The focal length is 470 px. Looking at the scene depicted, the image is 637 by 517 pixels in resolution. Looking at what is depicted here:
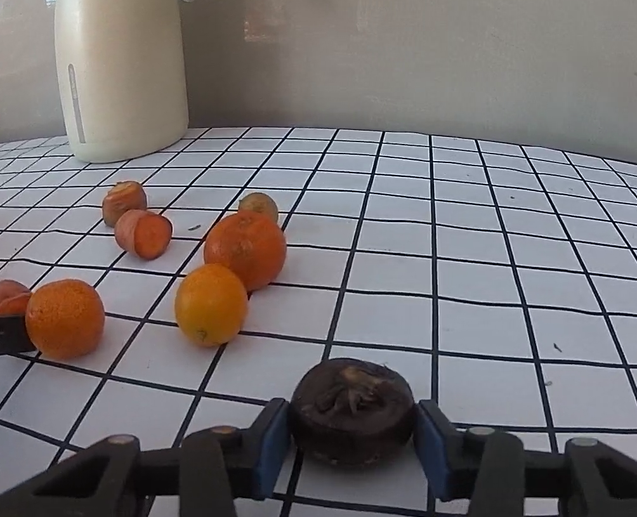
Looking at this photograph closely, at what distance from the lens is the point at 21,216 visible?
1.165ft

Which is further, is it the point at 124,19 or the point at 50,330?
the point at 124,19

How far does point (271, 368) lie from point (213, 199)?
0.187 meters

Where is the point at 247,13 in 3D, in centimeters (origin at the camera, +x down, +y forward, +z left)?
(-27.6, 48.0, 8.3)

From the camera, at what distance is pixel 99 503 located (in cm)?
6.3

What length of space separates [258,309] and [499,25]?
0.401 meters

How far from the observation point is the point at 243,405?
0.185 meters

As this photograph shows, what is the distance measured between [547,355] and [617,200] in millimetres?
239

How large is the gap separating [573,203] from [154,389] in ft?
1.100

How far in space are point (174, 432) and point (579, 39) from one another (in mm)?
516

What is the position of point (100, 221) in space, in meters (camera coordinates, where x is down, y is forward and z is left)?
(-0.030, 0.333, 0.165)

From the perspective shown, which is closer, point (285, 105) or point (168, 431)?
point (168, 431)

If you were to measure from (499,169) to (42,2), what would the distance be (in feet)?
2.041

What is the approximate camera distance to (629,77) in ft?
1.373

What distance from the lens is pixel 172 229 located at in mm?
290

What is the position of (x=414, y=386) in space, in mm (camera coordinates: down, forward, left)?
(53, 190, -40)

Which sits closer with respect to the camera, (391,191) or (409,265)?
(409,265)

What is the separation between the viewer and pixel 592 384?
18.4 cm

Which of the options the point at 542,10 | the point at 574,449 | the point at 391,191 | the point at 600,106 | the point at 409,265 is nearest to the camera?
the point at 574,449

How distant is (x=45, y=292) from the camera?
0.199 meters

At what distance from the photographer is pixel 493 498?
0.064 meters

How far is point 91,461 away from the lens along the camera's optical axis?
0.077 meters

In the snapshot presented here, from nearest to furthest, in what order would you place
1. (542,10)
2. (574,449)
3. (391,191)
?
(574,449), (391,191), (542,10)
